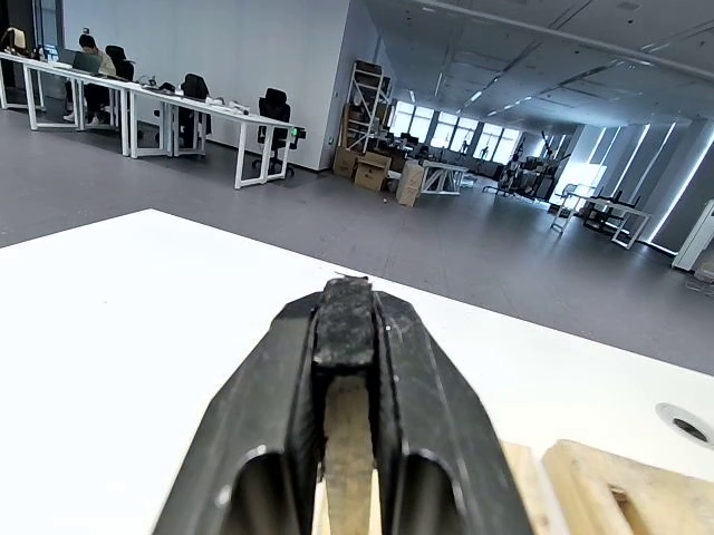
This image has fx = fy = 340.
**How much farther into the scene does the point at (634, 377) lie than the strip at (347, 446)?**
About 32.1 centimetres further away.

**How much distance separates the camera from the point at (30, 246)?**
It's about 34.7 centimetres away.

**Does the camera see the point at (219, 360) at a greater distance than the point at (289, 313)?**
yes

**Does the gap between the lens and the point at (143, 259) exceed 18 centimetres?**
yes

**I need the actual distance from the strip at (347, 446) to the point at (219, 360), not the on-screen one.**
Straight line: 22.6 centimetres.

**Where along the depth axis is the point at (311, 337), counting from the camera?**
Somewhere near 7.0 centimetres.

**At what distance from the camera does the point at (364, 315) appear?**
Approximately 7.5 centimetres.

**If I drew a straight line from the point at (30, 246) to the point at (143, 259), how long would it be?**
Just about 10.4 centimetres.

